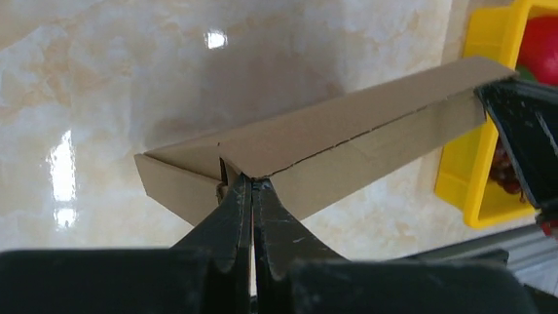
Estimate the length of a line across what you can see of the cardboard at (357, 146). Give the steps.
Physical span ≈ 21.5 cm
Edges: (162, 203), (482, 110)
Span in pixels = √((482 − 162)² + (203 − 110)²) = 333 px
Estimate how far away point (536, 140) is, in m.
0.218
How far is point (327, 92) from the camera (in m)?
0.351
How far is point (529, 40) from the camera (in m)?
0.405
